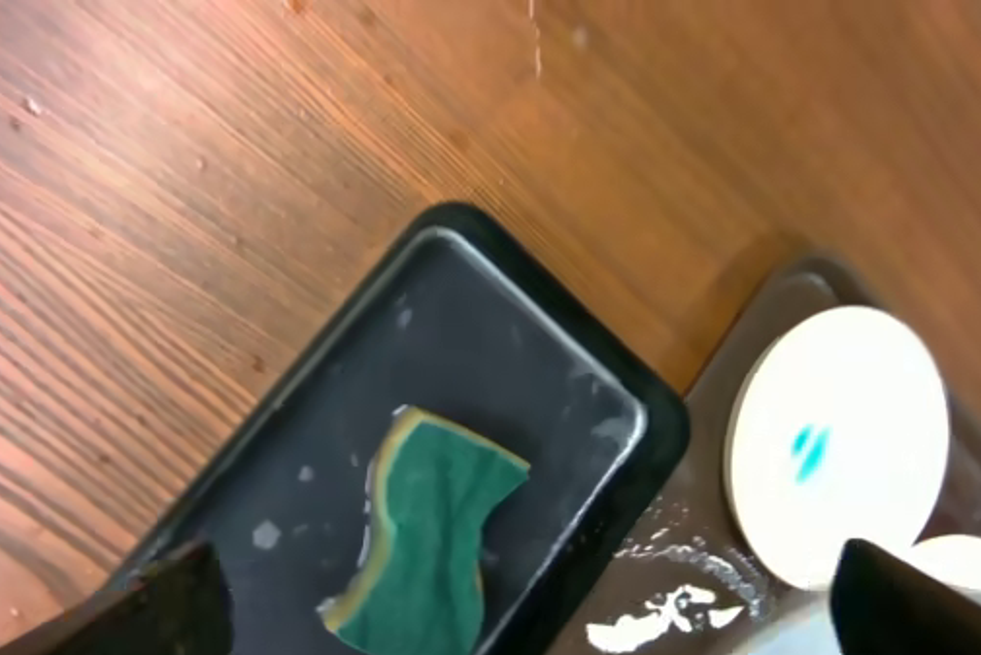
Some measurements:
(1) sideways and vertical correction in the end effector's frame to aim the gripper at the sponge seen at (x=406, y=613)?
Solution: left by 59 mm / down by 170 mm
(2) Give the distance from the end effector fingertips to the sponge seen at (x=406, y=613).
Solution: 230 mm
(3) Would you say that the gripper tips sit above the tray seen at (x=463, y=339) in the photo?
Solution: no
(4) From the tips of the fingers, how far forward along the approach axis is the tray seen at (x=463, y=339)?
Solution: 225 mm
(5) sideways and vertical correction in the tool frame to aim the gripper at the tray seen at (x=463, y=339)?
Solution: left by 35 mm / down by 66 mm
